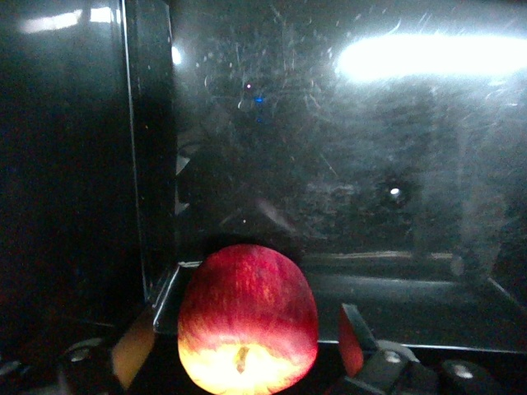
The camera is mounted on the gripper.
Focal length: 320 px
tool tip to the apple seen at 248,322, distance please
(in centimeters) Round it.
3 centimetres.

